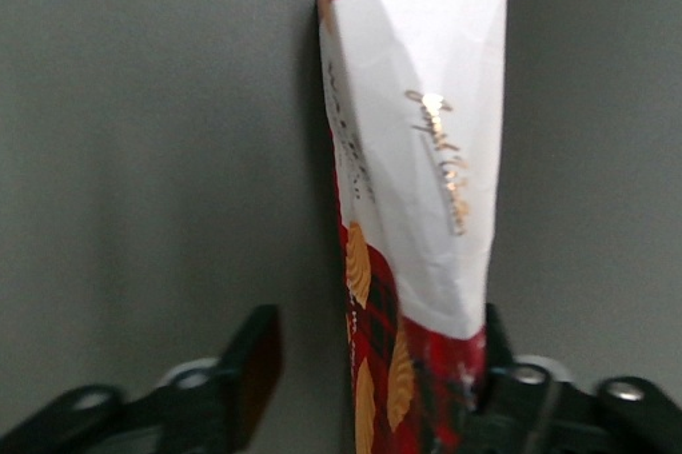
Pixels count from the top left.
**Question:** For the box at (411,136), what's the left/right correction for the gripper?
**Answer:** right by 0.012m

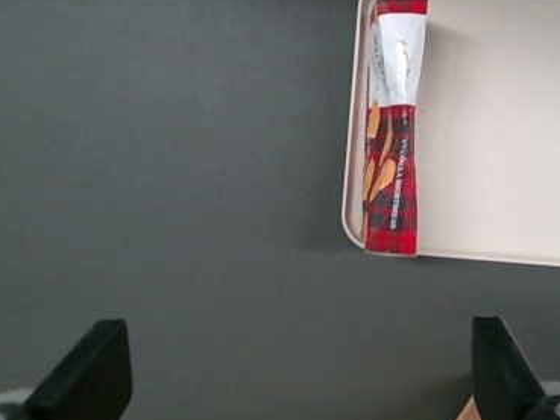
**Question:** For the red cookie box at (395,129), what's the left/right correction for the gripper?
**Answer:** right by 0.058m

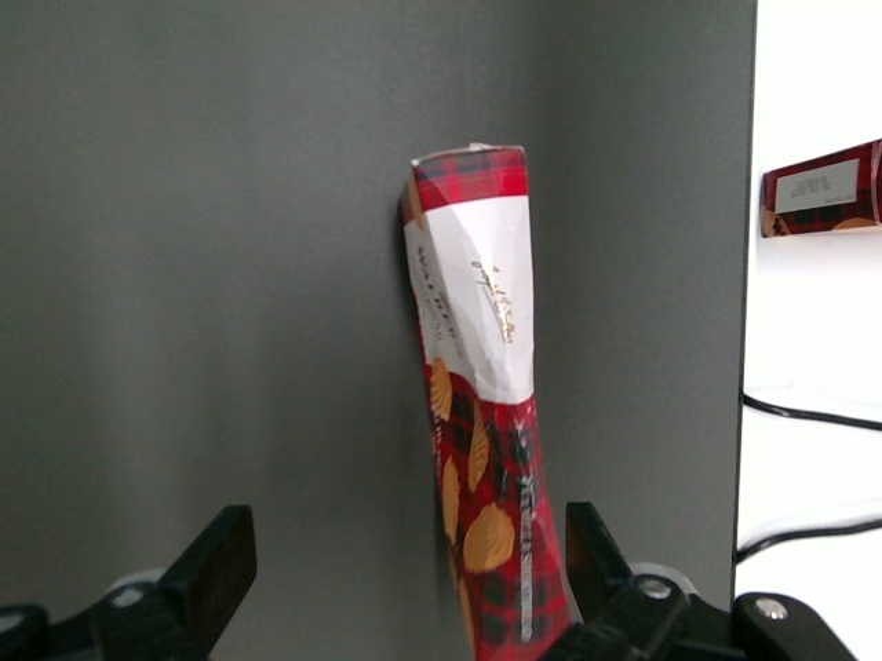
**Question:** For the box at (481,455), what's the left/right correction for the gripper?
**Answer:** right by 0.028m

